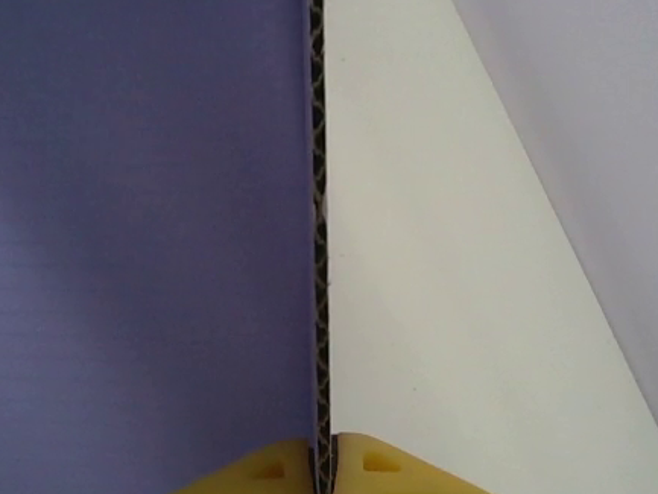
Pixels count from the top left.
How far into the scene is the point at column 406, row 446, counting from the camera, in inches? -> 11.0 in
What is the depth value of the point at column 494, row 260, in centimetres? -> 37.5 cm
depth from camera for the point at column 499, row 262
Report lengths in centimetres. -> 37.8 cm
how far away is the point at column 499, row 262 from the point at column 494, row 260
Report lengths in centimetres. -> 0.4 cm
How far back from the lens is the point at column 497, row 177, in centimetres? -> 40.4 cm
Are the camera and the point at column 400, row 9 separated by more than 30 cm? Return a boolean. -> True
